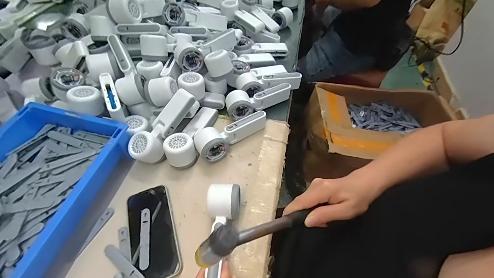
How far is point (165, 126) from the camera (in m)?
0.442
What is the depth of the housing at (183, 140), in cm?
48.6
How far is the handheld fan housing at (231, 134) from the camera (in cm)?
47.8
